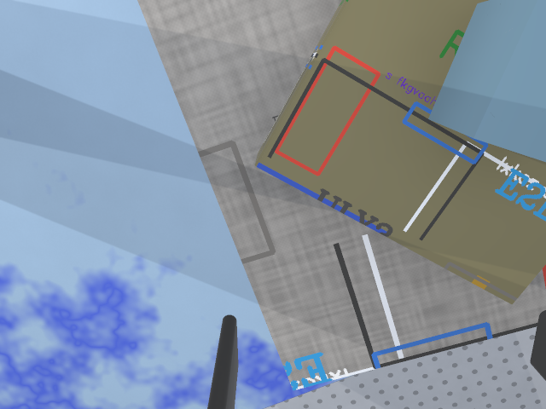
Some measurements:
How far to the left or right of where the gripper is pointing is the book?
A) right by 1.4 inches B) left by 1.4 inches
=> A) right by 1.4 inches
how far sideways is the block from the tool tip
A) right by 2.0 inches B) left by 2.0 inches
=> A) right by 2.0 inches
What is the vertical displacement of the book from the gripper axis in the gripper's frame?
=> up by 0.8 inches
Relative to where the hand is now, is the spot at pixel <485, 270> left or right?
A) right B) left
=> A) right
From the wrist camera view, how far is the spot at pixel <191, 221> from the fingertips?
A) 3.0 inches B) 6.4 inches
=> B) 6.4 inches
